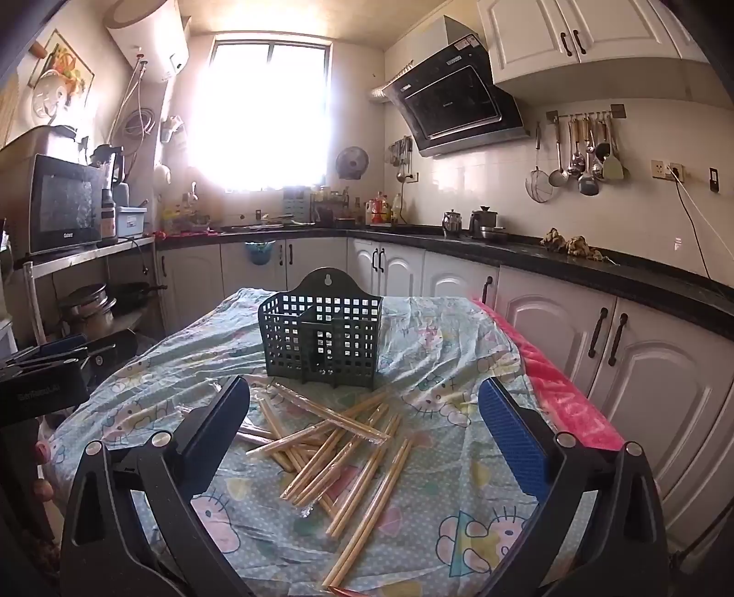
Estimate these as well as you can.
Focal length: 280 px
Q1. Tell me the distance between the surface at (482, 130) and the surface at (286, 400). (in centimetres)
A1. 154.2 centimetres

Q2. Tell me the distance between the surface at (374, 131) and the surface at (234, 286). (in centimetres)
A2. 181.1 centimetres

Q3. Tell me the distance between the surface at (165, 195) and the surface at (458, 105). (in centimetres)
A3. 209.0 centimetres

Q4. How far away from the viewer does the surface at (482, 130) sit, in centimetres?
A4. 121.2 centimetres

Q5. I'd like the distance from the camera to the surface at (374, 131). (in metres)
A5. 2.223 metres

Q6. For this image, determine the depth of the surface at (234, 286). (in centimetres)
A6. 159.3 centimetres

